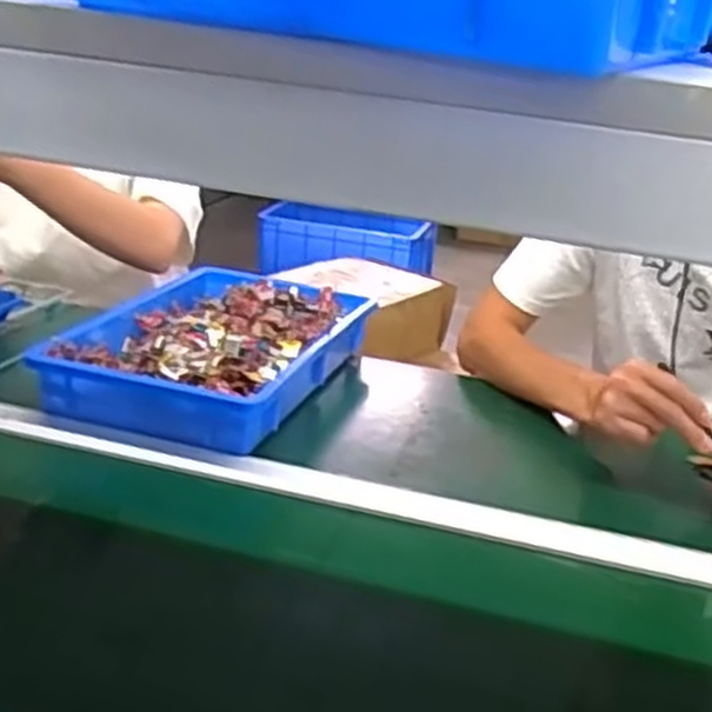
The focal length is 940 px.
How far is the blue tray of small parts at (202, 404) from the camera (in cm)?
104.6
